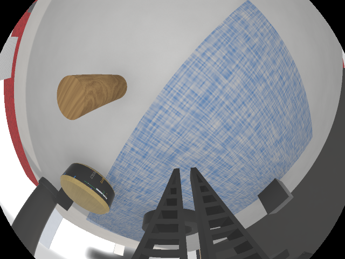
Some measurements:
Depth reading at the cube near (x=275, y=196)? (in mm) Leave out the unit.
=> 125
What's the distance from my viewpoint to the block near (x=64, y=198)? (in mm) Leave out the unit.
=> 129
what depth is the cylinder near (x=88, y=92) at
(in mm) Leave out the unit.
=> 41
